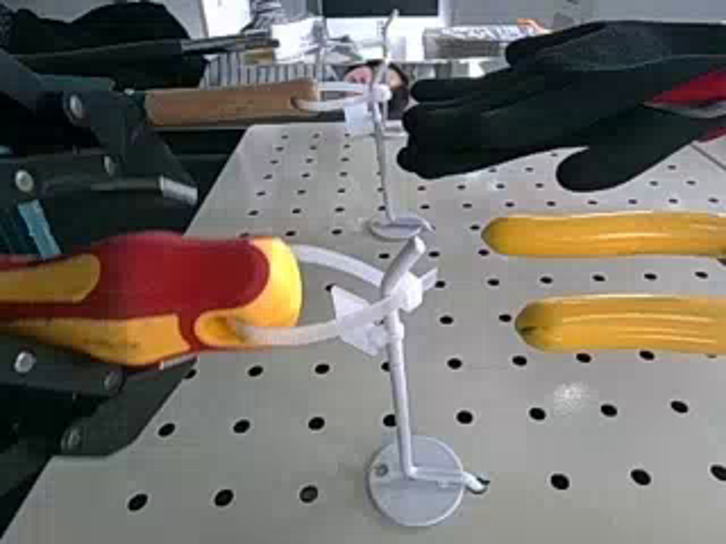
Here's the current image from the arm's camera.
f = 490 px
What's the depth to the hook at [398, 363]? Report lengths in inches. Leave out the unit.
5.2
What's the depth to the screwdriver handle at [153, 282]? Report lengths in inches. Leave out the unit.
4.4
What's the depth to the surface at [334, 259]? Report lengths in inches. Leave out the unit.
4.9
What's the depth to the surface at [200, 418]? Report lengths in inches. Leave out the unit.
7.9
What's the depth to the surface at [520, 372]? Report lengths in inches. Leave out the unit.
8.2
